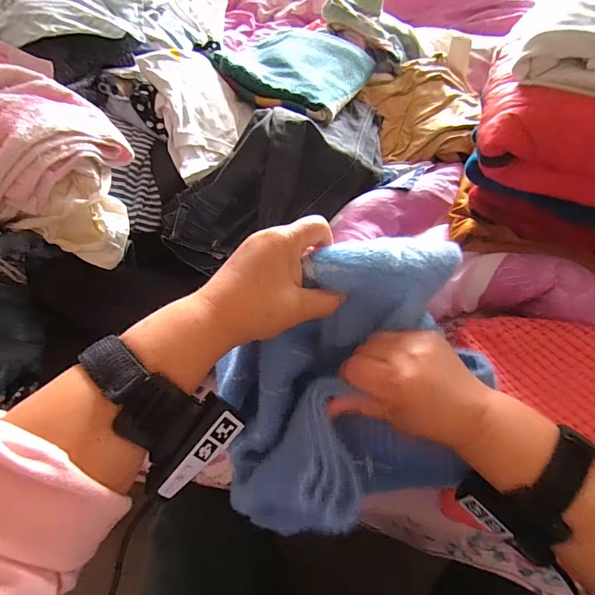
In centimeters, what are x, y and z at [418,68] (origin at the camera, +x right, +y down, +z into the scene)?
(21.9, -41.6, 70.4)

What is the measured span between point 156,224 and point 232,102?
0.235m

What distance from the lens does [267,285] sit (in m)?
0.248

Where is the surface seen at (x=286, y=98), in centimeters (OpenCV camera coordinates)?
(-1.7, -30.0, 58.7)

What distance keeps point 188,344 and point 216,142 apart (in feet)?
1.331

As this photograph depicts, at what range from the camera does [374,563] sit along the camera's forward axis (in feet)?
2.070

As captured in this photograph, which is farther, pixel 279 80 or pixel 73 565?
pixel 279 80

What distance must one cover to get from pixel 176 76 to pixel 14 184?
28.6cm

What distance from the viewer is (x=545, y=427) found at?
255 mm

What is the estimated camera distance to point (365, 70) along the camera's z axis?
0.677 meters

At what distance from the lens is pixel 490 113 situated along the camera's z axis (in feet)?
1.238

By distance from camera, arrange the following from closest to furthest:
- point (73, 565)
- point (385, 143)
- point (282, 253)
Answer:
point (73, 565)
point (282, 253)
point (385, 143)

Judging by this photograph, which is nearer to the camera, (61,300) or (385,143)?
(61,300)

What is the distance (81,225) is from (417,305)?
36.0 cm

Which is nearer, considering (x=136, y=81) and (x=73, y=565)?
(x=73, y=565)

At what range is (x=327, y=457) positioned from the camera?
0.264m

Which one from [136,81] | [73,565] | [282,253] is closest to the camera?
[73,565]

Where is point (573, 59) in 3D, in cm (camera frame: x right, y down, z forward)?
(24.9, -21.5, 35.1)

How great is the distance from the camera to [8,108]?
0.412m

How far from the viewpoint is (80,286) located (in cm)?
47.4

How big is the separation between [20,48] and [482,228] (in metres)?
0.610

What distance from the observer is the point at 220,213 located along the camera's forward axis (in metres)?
0.519

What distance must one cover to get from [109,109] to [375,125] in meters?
0.412
